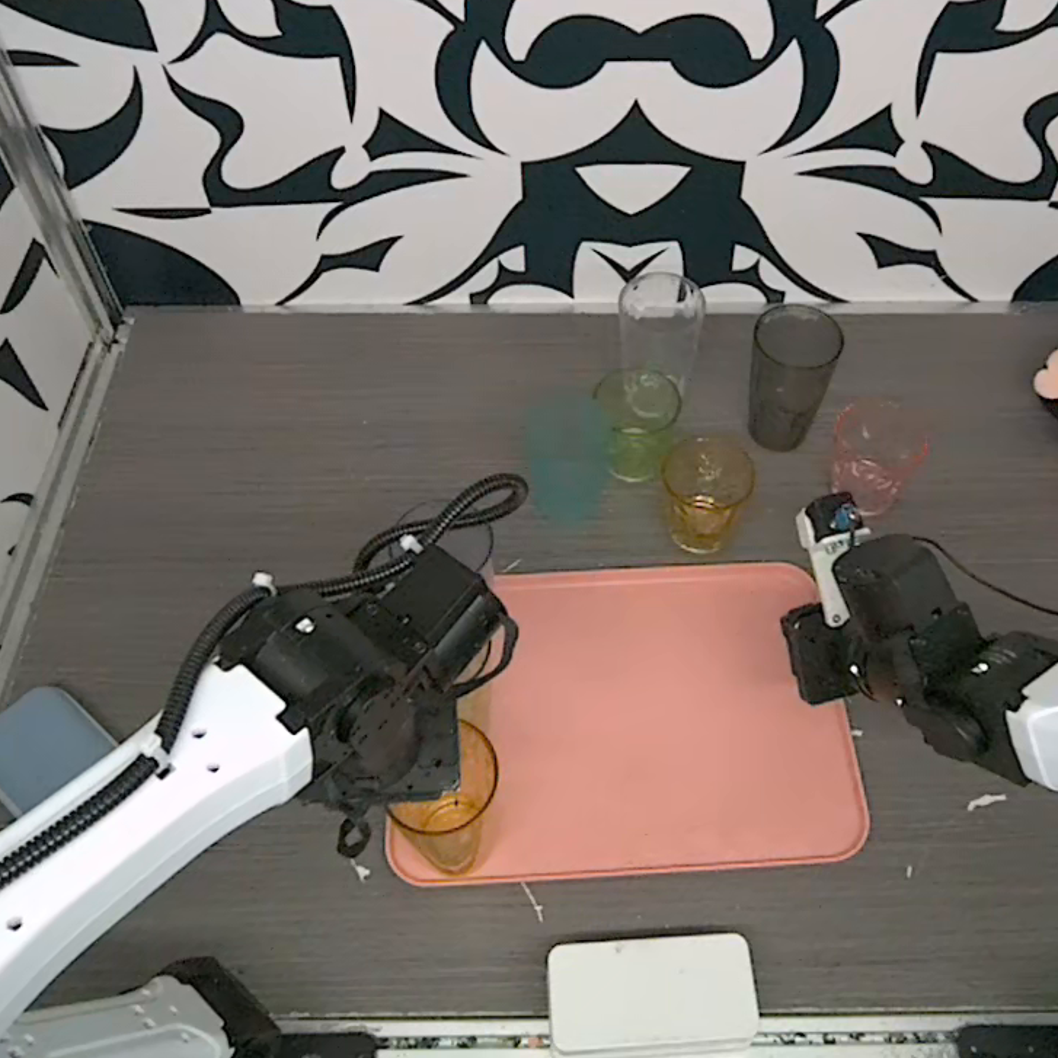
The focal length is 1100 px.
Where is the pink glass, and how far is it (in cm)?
(873, 459), 110.6 cm
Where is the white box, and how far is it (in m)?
(627, 996), 0.752 m
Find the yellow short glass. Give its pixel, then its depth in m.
(702, 480), 1.034 m
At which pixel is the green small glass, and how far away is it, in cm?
(638, 409), 113.1 cm
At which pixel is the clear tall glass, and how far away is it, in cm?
(659, 315), 110.4 cm
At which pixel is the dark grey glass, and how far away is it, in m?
(790, 367), 1.048 m
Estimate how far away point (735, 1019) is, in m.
0.746
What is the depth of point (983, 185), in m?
1.166
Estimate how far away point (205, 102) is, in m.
1.076
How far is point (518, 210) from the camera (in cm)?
119.2
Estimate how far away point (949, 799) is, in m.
0.888
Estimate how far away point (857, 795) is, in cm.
88.3
